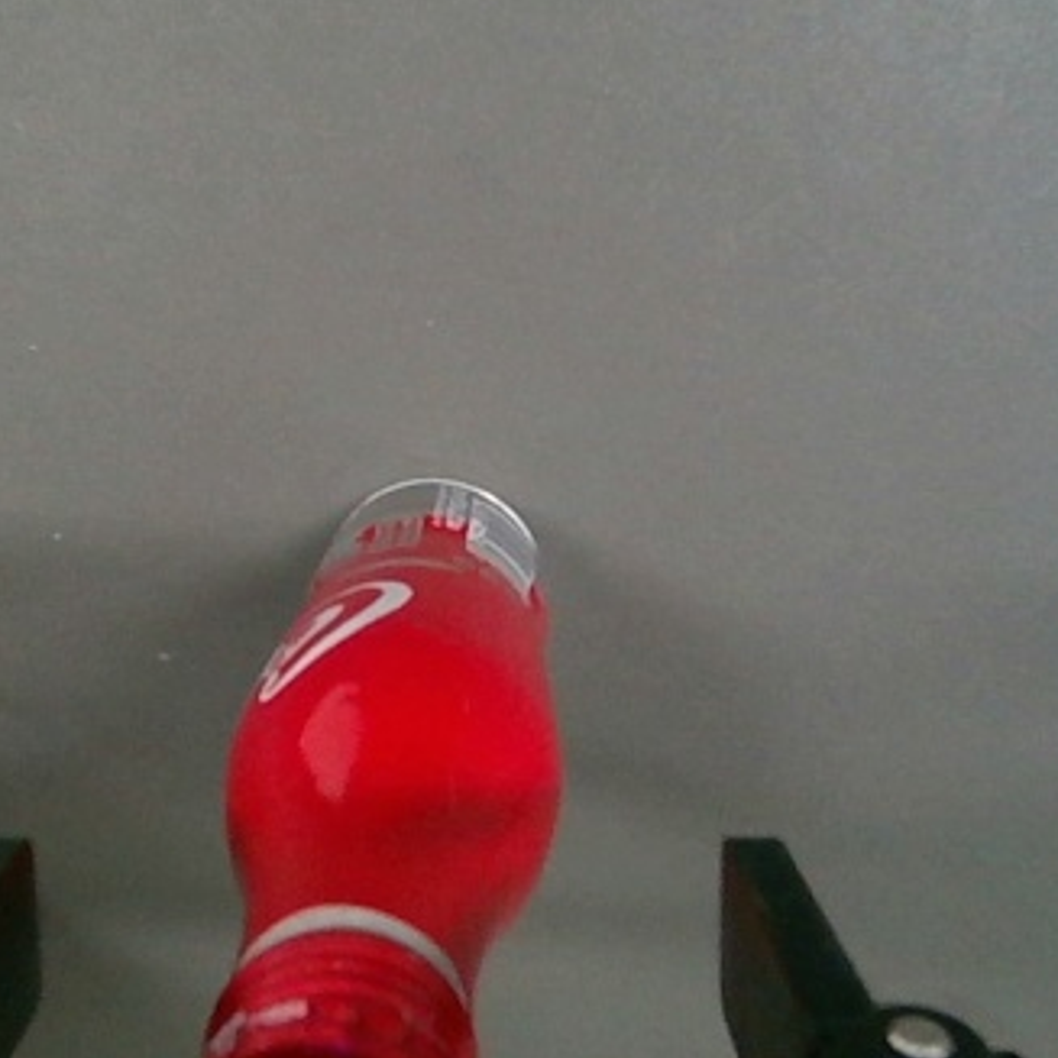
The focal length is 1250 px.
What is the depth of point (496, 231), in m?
0.28
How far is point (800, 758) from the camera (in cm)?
30.2
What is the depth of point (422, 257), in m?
0.28
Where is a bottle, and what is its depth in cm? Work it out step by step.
Position in the image: (396, 778)
Edges: (230, 837), (539, 870)
Span in the image = sqrt((539 - 230)**2 + (870 - 837)**2) = 311 px
Physical span ~ 4.2 cm
Depth = focal length * physical span / span in the image = 1250 * 4.2 / 311 = 16.9 cm
